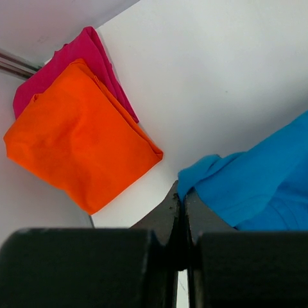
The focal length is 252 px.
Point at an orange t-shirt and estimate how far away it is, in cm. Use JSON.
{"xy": [80, 134], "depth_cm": 40.5}
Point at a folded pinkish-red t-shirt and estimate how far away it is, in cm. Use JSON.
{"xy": [74, 54], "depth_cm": 43.7}
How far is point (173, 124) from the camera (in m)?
0.42
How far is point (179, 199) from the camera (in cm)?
11.2
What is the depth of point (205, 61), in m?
0.40
